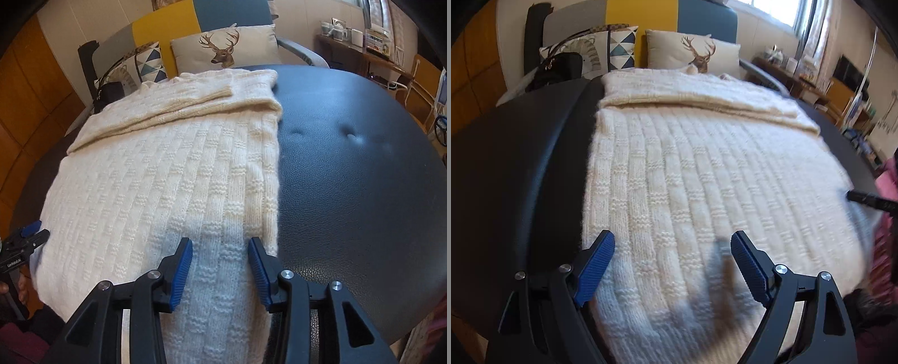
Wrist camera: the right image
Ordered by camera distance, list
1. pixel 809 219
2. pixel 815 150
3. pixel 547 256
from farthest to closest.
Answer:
pixel 815 150 → pixel 809 219 → pixel 547 256

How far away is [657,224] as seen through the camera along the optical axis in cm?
12.9

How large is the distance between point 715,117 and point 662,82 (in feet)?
0.37

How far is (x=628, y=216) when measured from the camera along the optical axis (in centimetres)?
13.1

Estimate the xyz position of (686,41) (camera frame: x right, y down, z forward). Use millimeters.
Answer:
(64, -674, 635)

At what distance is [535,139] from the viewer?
0.683 ft

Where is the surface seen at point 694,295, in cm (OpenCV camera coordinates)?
(1.4, 7.5, 9.9)

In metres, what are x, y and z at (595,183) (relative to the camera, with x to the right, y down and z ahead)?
(-0.070, 0.001, 0.143)

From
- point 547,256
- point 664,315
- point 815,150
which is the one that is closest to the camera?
point 664,315

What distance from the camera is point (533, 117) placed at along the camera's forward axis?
9.71 inches

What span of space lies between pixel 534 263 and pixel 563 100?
0.33m

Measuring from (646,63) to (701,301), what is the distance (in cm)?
96.2

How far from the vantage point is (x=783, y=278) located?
0.06 metres

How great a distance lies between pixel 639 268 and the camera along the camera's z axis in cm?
10.8

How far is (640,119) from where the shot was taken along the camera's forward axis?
0.703 feet

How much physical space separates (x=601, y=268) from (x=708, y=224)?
86mm

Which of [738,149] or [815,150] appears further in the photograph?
[815,150]

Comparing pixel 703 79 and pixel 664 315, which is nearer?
pixel 664 315

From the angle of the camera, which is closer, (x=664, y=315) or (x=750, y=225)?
(x=664, y=315)

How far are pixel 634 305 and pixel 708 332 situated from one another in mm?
52

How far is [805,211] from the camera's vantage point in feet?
0.52

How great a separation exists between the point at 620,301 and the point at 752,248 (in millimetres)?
90

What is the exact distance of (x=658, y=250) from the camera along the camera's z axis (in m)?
0.12
